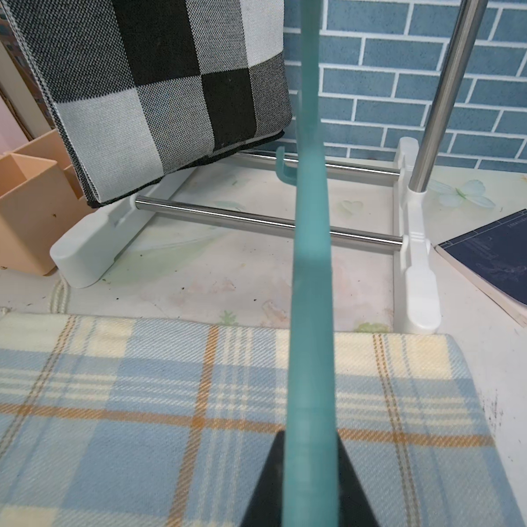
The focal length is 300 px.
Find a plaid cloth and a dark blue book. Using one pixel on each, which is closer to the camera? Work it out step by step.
Plaid cloth: pixel (162, 81), depth ≈ 31.0 cm
Dark blue book: pixel (522, 253), depth ≈ 38.1 cm
Depths: 31.0 < 38.1
Closer: plaid cloth
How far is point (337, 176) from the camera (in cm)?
50.4
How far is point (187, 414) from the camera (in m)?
0.231
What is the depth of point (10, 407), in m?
0.229
